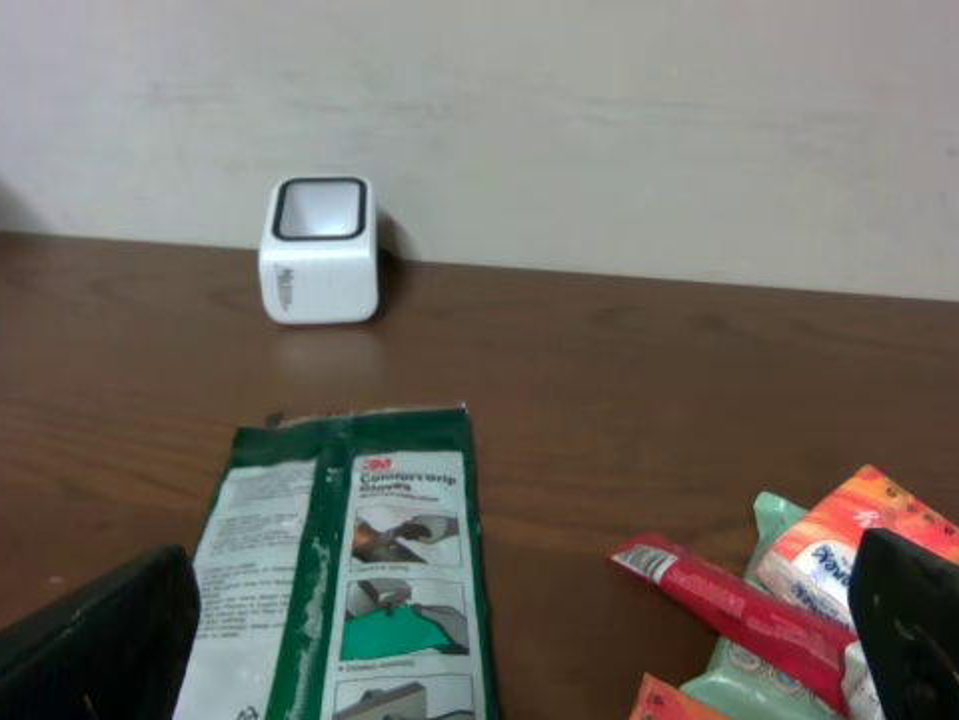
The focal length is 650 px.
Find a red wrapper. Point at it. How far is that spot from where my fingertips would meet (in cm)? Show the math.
Where the fingertips would meet: pixel (510, 595), depth ~ 9.5 cm
Red wrapper: pixel (800, 641), depth ~ 24.2 cm
Forward = object depth - fingertip depth = 24.2 - 9.5 = 14.7 cm
Right of the fingertips ~ 10.8 cm
Down from the fingertips ~ 7.1 cm
Straight-line distance = sqrt(forward**2 + right**2 + down**2) = sqrt(14.7**2 + 10.8**2 + 7.1**2) = 19.6 cm
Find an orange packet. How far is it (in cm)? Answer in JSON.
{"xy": [808, 561], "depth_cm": 25.5}
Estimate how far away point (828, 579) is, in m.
0.248
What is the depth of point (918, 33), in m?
0.483
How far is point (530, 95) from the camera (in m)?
0.547
